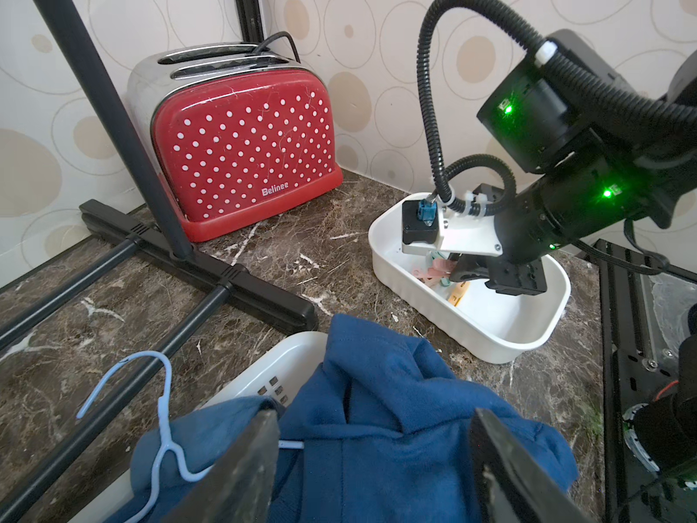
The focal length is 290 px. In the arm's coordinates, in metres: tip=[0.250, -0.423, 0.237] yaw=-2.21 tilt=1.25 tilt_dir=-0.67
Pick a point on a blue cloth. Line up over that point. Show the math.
Blue cloth: pixel (380, 412)
Going straight down, the gripper lands at: (362, 482)
Offset right in the image ≈ 0.011 m
Offset up in the image ≈ 0.034 m
Image right, in the arm's axes = (cos(yaw), sin(yaw)) = (cos(-2.21), sin(-2.21)) = (-0.597, -0.803)
Image up, in the arm's axes = (-sin(yaw), cos(yaw)) = (0.803, -0.597)
Move = offset right × image right + offset up × image up = 0.011 × (-0.597, -0.803) + 0.034 × (0.803, -0.597) = (0.021, -0.029) m
Target = tip + move = (0.250, -0.423) + (0.021, -0.029) = (0.271, -0.452) m
Length of the move = √(0.021² + (-0.029)²) = 0.036 m
Already lined up (within 0.02 m)? 0.036 ≥ 0.02, so no
